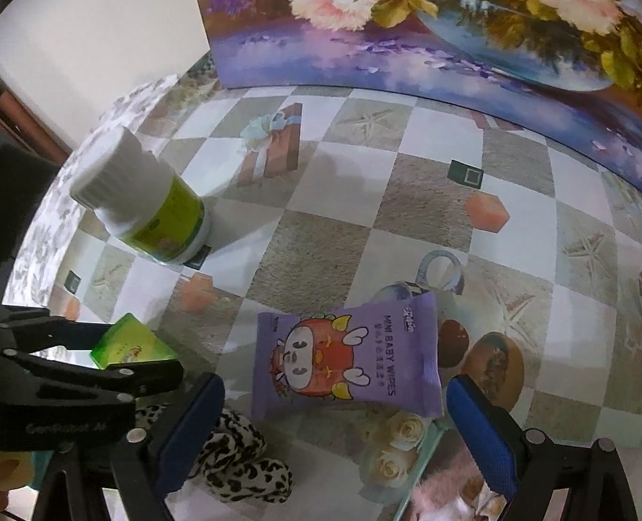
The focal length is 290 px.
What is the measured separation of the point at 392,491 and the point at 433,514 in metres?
0.036

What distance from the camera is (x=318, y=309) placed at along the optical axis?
164mm

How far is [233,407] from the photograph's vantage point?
151 millimetres

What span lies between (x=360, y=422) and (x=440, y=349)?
5.8 cm

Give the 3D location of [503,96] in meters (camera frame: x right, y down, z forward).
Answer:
(0.150, -0.145, 0.180)

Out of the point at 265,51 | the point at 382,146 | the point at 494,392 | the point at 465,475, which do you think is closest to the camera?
the point at 465,475

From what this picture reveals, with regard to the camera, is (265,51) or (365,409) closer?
(365,409)

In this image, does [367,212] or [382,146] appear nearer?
[367,212]

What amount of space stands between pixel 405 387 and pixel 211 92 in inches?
14.78

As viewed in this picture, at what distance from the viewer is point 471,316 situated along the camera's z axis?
142 millimetres

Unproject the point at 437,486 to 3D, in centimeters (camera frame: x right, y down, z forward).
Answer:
(4.8, 9.2, 8.5)

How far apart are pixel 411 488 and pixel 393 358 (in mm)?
62

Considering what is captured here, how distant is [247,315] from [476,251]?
14.5cm

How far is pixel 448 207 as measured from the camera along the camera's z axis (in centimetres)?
17.2

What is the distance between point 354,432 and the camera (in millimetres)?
132

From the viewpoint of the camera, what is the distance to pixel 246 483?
99mm

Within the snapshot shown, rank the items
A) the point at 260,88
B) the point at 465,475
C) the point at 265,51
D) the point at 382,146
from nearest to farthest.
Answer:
1. the point at 465,475
2. the point at 382,146
3. the point at 265,51
4. the point at 260,88

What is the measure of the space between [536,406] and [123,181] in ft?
0.846

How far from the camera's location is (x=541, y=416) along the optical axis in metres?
0.109

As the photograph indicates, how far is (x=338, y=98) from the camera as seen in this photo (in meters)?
0.240

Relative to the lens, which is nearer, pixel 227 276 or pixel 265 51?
pixel 227 276

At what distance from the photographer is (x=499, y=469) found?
0.054 metres

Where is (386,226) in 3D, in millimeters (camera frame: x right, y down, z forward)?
(40, -21, 175)
